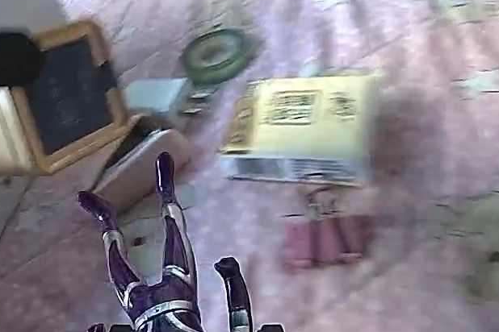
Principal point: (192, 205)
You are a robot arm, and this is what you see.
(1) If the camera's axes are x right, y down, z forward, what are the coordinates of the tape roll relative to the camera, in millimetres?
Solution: (14, -104, 322)
